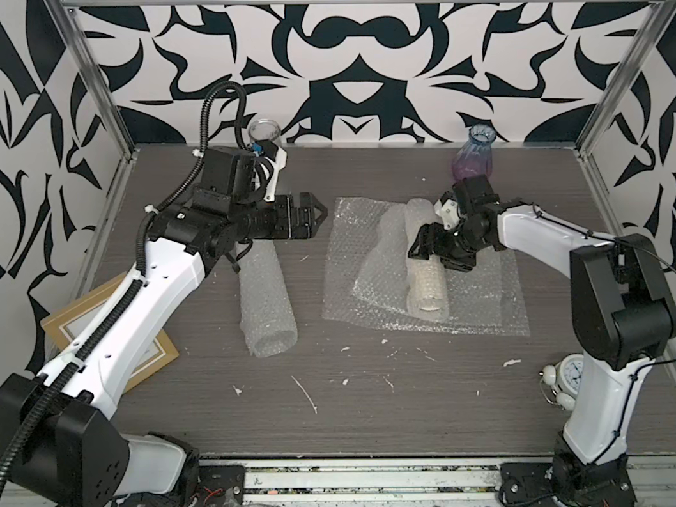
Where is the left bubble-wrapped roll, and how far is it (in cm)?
(265, 305), 86.2 cm
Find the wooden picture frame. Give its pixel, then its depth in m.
(160, 354), 0.864 m
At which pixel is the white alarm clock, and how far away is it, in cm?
(554, 378), 83.0 cm
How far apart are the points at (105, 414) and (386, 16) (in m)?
0.876
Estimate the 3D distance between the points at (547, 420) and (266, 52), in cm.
89.9
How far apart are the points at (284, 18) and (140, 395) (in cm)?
77.0
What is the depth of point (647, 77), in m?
1.048
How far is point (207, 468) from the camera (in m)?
0.769
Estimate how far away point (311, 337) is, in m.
0.914
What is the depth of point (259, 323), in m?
0.847
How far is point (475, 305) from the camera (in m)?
0.942
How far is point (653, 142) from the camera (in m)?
1.021
